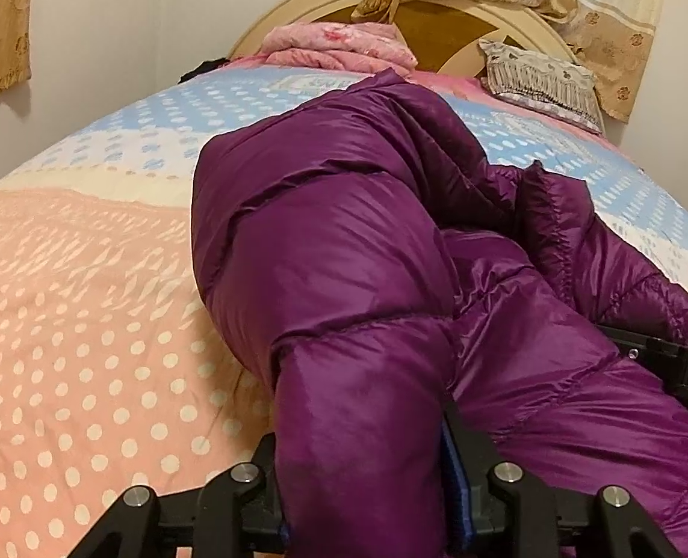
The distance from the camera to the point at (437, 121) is 17 cm.
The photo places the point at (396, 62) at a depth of 116 cm.
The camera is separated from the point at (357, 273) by 10 cm.
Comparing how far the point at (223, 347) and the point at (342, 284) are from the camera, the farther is the point at (223, 347).
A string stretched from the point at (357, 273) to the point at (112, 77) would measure 195 cm.
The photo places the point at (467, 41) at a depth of 135 cm.
